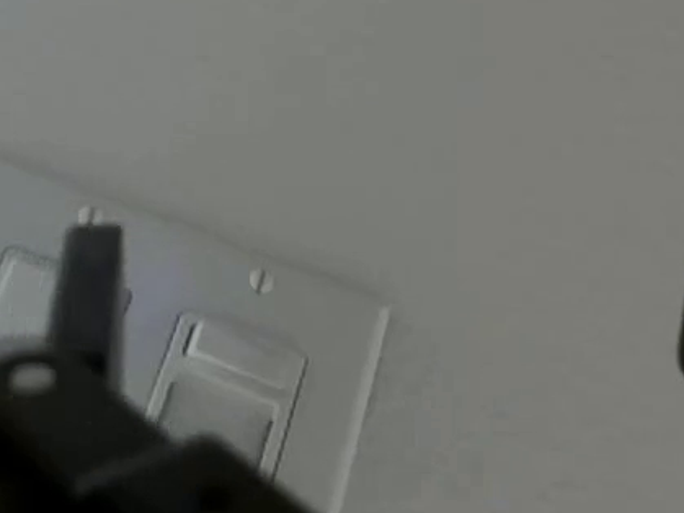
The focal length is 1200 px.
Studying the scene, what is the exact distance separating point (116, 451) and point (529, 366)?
0.227m

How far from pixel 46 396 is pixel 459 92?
0.248 m

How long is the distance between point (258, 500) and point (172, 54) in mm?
248

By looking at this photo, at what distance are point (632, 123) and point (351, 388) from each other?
119 mm

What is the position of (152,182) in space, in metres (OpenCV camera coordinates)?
(-0.050, -0.020, 0.313)

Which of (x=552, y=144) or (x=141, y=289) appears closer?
(x=141, y=289)

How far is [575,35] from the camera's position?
363 mm

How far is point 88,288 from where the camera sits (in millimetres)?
138

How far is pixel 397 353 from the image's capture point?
1.027 feet

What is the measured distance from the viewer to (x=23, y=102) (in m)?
0.311

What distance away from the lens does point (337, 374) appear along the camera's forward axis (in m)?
0.305

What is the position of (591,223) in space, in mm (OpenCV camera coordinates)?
(67, -10, 342)

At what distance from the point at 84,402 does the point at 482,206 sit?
0.231m

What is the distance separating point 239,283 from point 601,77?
0.422 ft

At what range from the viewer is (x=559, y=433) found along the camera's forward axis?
0.317m

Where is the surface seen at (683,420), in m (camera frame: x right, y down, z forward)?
(0.086, 0.041, 0.327)

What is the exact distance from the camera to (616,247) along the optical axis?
0.341 m

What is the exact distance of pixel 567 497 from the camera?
1.021ft

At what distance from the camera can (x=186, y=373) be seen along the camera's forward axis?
0.293m
